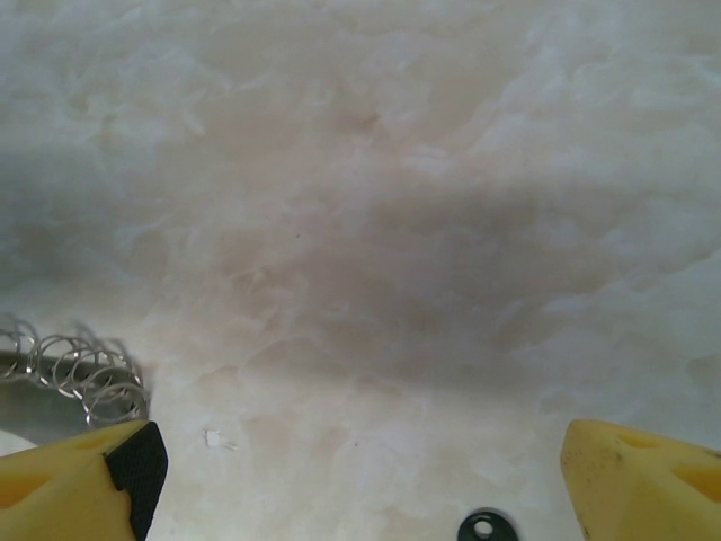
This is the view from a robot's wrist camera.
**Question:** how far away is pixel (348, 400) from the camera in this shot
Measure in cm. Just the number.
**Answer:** 17.9

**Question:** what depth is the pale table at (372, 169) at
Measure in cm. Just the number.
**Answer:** 19.9

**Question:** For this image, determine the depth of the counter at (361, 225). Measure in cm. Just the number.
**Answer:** 19.4

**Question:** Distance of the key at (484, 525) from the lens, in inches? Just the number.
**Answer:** 6.4

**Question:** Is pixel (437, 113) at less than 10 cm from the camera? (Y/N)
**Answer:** N

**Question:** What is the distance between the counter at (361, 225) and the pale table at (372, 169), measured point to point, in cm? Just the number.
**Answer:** 2.7

